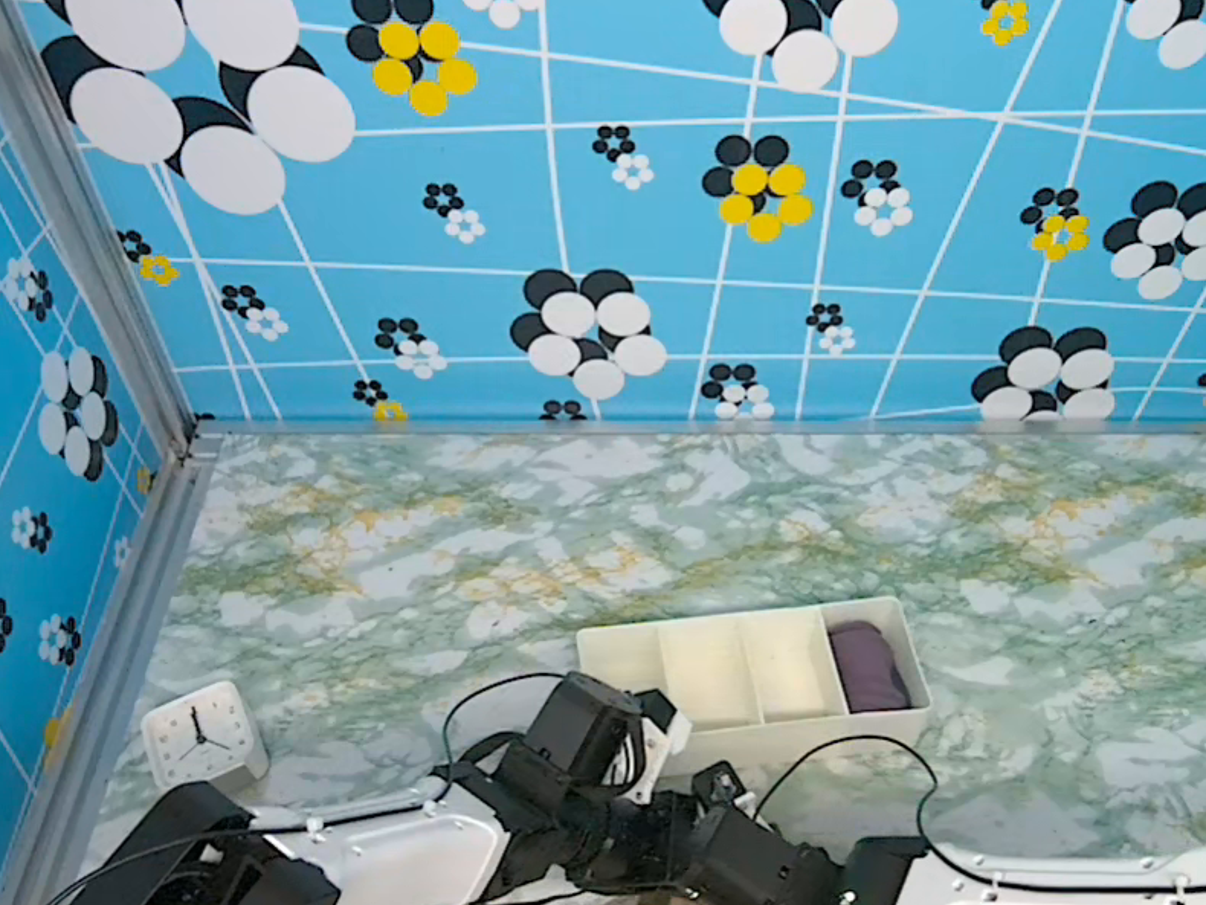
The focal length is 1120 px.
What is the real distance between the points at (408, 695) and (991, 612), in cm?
55.3
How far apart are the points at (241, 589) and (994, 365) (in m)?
0.81
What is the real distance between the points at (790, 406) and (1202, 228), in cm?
44.1
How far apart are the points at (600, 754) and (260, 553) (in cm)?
53.7
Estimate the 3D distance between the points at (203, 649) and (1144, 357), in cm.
99.8
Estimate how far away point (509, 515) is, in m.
1.15
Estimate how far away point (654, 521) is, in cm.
114.9
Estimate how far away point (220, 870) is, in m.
0.51
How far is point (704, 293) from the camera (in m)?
1.15
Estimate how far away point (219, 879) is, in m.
0.51
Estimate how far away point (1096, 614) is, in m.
1.07
